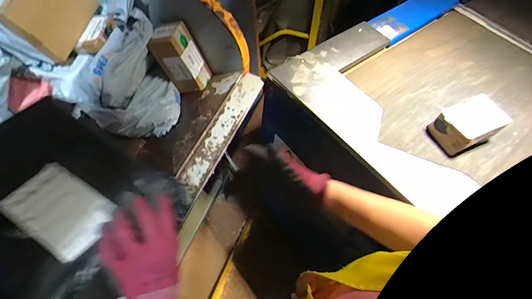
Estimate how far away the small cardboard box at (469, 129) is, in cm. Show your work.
Edges: (438, 145), (496, 103)
Actual size ≈ 16.9 cm
Size in pixels = √((496 - 438)² + (145 - 103)²) = 72 px
Focal length ≈ 310 px
Depth = focal length · actual size / size in pixels = 310 · 16.9 / 72 = 72.8 cm
